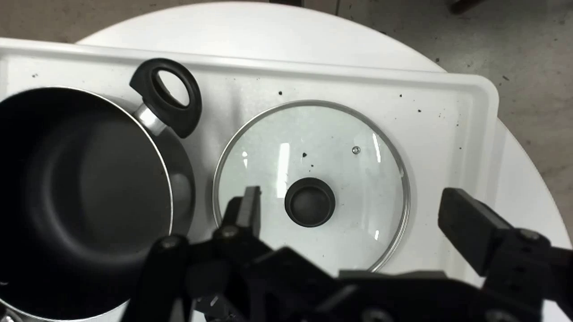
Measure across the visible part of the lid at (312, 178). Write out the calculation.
Actual span ≈ 24.3 cm
Edges: (229, 143), (407, 218)
Span in pixels = √((407 − 229)² + (218 − 143)²) = 193 px
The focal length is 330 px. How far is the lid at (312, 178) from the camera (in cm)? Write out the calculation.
Depth = focal length × actual span / span in pixels = 330 × 24.3 / 193 = 41.5 cm
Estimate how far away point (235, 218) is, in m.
0.130
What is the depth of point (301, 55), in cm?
40.4
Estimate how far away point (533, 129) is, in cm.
109.7
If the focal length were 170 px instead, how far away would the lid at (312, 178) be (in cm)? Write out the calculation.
Depth = focal length × actual span / span in pixels = 170 × 24.3 / 193 = 21.4 cm
